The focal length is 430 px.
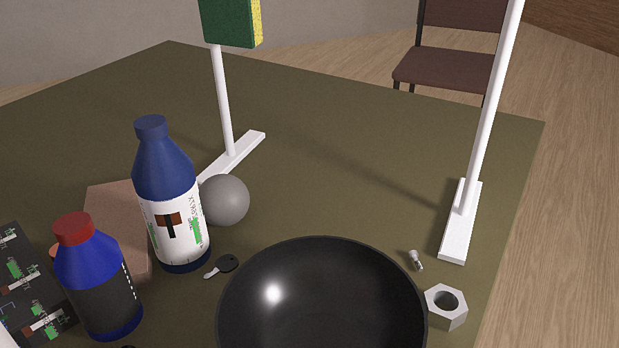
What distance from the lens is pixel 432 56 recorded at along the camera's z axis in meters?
2.034

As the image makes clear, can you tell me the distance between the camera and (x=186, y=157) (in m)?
0.437

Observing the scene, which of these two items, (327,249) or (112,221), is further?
(112,221)

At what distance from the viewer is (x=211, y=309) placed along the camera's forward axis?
0.446m

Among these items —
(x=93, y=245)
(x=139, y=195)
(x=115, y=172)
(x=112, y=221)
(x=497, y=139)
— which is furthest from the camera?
(x=497, y=139)

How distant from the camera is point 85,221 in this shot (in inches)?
14.33

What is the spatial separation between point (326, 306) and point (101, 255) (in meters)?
0.220

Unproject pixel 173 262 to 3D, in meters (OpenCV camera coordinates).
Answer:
(-0.150, 0.098, 0.474)

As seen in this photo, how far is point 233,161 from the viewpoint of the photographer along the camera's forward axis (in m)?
0.650

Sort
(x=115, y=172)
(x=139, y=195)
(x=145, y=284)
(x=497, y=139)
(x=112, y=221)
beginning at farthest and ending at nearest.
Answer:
(x=497, y=139)
(x=115, y=172)
(x=112, y=221)
(x=145, y=284)
(x=139, y=195)

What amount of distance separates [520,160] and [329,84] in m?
0.406

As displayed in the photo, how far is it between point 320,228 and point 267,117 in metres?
0.313

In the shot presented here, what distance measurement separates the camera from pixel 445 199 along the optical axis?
586 millimetres

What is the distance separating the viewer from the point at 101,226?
1.701 ft

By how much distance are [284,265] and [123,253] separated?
0.188m

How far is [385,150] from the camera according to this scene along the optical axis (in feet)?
2.254

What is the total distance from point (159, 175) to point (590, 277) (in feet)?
5.367

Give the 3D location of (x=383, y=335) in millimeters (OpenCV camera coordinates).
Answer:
(70, 152, 402)

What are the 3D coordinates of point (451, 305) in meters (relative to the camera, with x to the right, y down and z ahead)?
(0.146, 0.135, 0.441)

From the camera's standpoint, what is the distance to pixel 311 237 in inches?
17.46

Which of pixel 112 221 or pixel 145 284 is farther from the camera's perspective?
pixel 112 221

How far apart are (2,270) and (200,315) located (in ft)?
0.690

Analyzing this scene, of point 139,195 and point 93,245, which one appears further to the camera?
point 139,195
